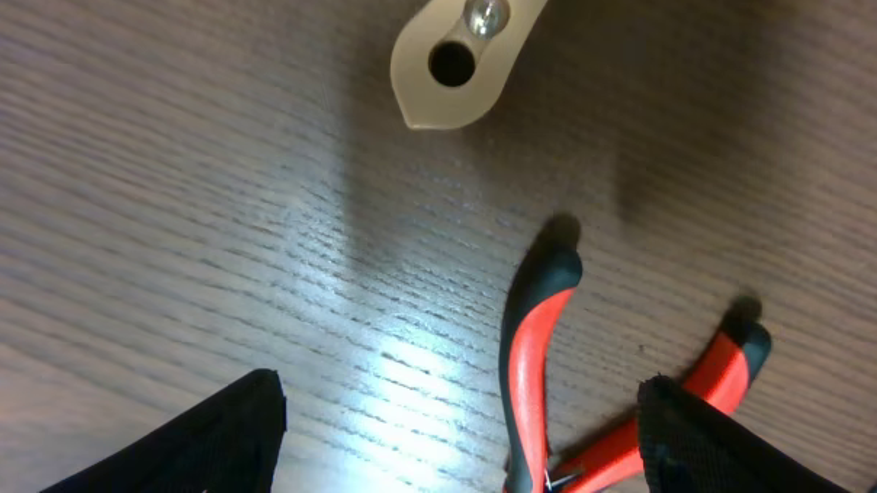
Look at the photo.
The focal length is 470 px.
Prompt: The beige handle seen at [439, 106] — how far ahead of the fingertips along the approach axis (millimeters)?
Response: Still 35 mm.

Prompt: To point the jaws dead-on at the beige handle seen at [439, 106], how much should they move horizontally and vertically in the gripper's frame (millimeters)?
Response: You'd move 5 mm left and 51 mm up.

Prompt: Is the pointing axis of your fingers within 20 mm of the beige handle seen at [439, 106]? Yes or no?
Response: No

